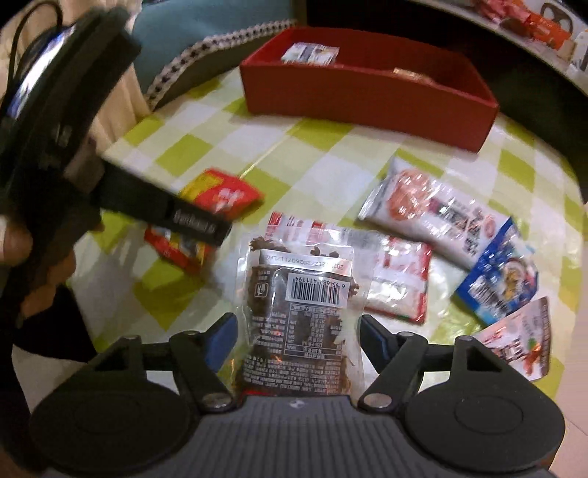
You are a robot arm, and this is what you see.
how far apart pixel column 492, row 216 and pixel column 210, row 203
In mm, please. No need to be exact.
Approx. 251 mm.
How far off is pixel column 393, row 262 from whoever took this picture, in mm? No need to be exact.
Approx. 199 mm.
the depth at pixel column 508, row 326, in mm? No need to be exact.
Approx. 154 mm.
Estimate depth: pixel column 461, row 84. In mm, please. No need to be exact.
Approx. 285 mm.
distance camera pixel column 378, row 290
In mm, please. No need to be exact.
Approx. 195 mm.
